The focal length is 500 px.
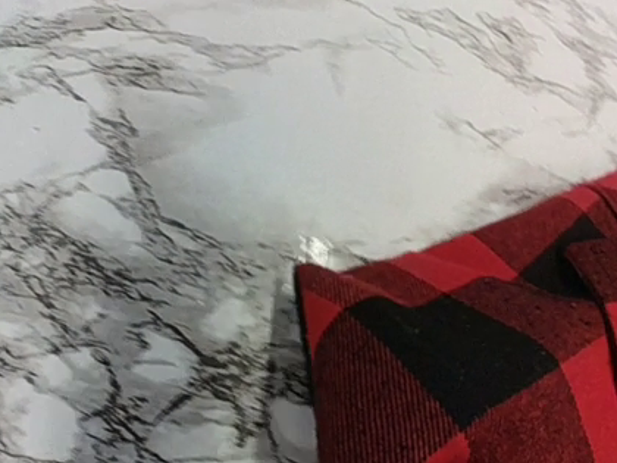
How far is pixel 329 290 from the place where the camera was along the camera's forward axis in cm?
12.9

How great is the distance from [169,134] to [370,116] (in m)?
0.073

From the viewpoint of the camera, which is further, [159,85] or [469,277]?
[159,85]

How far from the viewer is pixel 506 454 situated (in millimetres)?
99

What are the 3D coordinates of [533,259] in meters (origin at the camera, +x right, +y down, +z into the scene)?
(0.075, 0.008, 0.154)

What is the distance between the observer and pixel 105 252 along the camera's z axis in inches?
5.93

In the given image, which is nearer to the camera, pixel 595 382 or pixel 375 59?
pixel 595 382

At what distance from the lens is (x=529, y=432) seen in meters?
0.102

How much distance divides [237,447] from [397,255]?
81mm

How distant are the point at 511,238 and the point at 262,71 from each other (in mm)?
109

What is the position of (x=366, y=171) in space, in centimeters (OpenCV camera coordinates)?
(2.0, -2.1, 17.3)

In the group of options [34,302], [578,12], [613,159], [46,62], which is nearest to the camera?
[34,302]

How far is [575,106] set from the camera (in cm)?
20.2

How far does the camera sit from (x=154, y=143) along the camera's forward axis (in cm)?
16.4

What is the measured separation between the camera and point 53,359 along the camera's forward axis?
0.138m

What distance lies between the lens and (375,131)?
0.179 meters

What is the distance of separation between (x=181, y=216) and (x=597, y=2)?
10.03 inches

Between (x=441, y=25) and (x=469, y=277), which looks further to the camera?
(x=441, y=25)

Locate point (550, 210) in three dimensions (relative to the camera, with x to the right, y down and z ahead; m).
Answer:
(0.089, -0.009, 0.169)

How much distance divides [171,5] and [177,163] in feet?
0.241

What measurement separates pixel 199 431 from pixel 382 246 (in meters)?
0.084

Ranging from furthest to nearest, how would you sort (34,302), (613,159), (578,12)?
(578,12) > (613,159) > (34,302)

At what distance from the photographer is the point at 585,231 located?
0.159 metres
